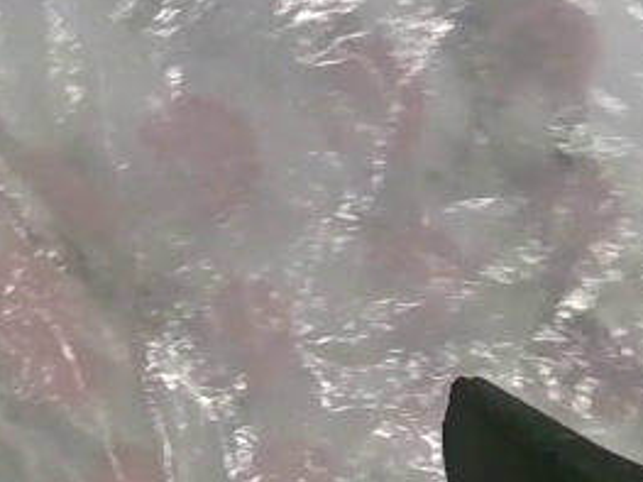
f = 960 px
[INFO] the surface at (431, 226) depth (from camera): 0.234 meters
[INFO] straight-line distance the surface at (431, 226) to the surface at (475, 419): 0.102 meters
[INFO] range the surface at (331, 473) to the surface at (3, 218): 0.107 meters
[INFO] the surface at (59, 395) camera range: 0.245 meters
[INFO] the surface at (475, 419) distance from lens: 0.136 meters
